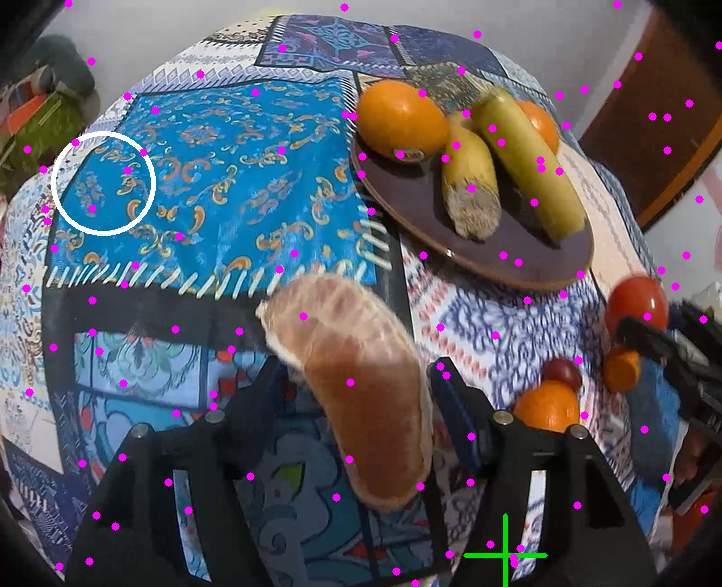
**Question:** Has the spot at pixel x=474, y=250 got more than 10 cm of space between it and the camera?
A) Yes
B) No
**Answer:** A)

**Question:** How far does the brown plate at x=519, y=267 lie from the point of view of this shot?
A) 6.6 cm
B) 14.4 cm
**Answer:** B)

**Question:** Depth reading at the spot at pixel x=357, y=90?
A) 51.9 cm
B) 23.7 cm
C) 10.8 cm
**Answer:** B)

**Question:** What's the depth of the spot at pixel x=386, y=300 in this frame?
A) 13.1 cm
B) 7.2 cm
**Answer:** A)

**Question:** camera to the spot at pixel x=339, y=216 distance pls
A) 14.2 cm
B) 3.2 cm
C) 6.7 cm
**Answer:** A)

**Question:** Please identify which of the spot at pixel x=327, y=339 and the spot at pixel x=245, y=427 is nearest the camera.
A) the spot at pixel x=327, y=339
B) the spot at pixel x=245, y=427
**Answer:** B)

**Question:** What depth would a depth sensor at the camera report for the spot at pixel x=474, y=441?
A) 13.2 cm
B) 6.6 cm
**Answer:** B)

